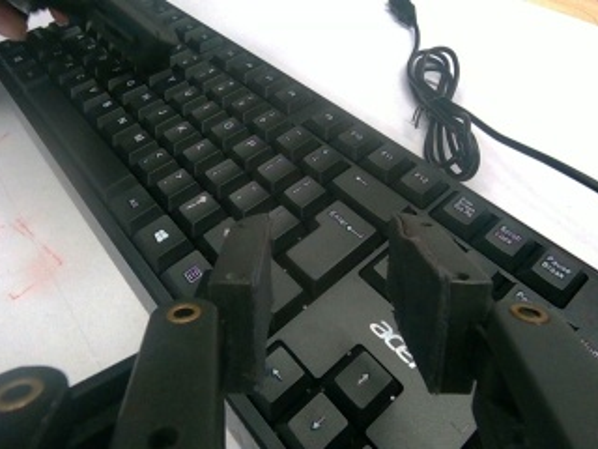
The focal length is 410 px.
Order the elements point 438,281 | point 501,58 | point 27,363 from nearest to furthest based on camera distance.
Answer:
point 438,281, point 27,363, point 501,58

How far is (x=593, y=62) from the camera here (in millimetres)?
276

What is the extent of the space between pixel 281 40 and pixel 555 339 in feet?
0.928

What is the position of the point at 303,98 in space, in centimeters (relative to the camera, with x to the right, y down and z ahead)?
(0.2, -6.6, 21.2)

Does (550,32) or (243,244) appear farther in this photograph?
(550,32)

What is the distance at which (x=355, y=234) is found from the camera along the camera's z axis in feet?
0.514

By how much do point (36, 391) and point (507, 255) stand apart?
0.147 metres

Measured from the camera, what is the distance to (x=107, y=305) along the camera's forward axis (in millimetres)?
164

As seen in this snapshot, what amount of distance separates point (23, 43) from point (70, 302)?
202 millimetres

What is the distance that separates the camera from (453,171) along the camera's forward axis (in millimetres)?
194

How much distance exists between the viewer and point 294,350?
133 mm

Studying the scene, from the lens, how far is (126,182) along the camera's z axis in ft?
0.593

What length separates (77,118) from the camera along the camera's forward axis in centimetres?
21.3

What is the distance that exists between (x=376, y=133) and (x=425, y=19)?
0.175 meters

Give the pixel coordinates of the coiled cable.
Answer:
(441, 120)

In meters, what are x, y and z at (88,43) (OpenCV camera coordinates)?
(-0.135, -0.116, 0.257)

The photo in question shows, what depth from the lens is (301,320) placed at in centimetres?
14.0

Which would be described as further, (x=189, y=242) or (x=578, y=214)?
(x=578, y=214)

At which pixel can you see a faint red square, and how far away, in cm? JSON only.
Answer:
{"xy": [12, 257], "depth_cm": 18.0}
